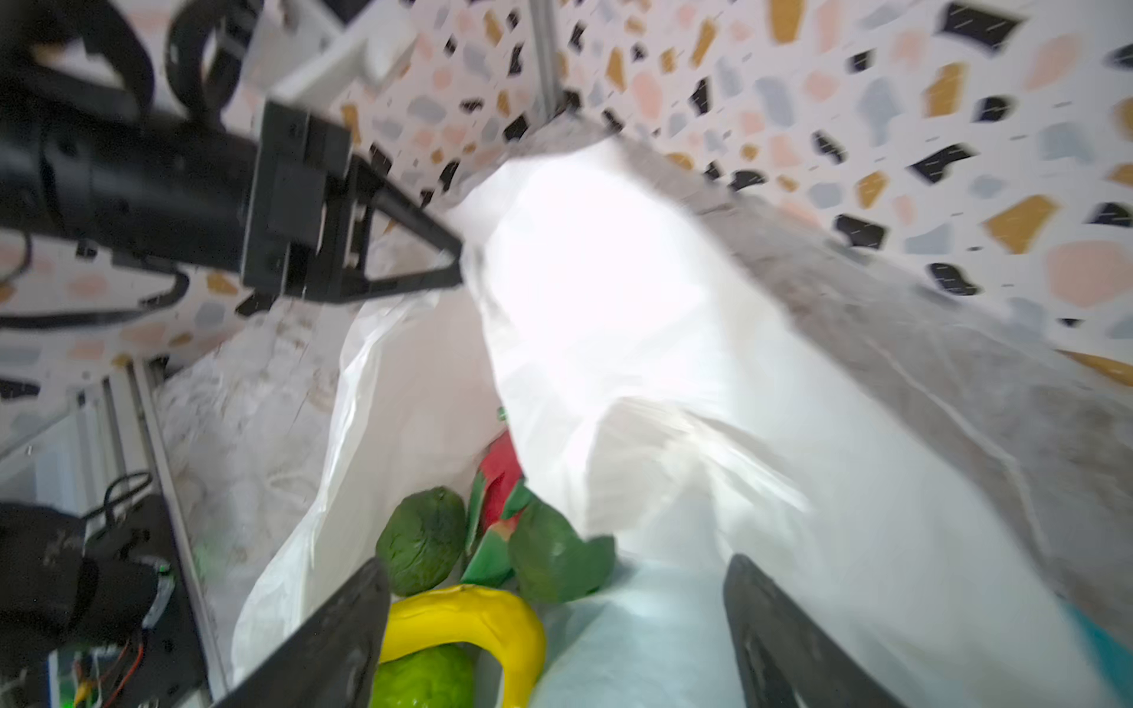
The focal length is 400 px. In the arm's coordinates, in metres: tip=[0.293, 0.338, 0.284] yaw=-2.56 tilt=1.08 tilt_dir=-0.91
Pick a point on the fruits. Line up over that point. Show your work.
Fruits: pixel (478, 618)
Spot straight below the gripper: (594, 614)
Error right in the picture ~ -0.072 m
Error up in the picture ~ 0.000 m
Picture right, in the arm's axes = (cos(yaw), sin(yaw)) = (cos(-2.56), sin(-2.56)) = (-0.836, -0.549)
Picture up, in the arm's axes = (-sin(yaw), cos(yaw)) = (0.549, -0.836)
Move = error right * picture right + error up * picture up = -0.072 * (-0.836, -0.549) + 0.000 * (0.549, -0.836) = (0.060, 0.040) m
Target = tip + move = (0.293, 0.338) + (0.060, 0.040) = (0.353, 0.378) m
Length of the move = sqrt(0.060**2 + 0.040**2) = 0.072 m
Lined up to begin with (within 0.02 m)? 0.072 >= 0.02, so no
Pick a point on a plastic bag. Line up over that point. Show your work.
Plastic bag: pixel (612, 294)
Spot straight below the gripper: (594, 614)
Error right in the picture ~ 0.022 m
Error up in the picture ~ 0.093 m
Picture right, in the arm's axes = (cos(yaw), sin(yaw)) = (cos(-2.56), sin(-2.56)) = (-0.836, -0.549)
Picture up, in the arm's axes = (-sin(yaw), cos(yaw)) = (0.549, -0.836)
Move = error right * picture right + error up * picture up = 0.022 * (-0.836, -0.549) + 0.093 * (0.549, -0.836) = (0.033, -0.090) m
Target = tip + move = (0.293, 0.338) + (0.033, -0.090) = (0.326, 0.248) m
Length of the move = sqrt(0.033**2 + (-0.090)**2) = 0.096 m
Lined up to begin with (within 0.02 m)? 0.096 >= 0.02, so no
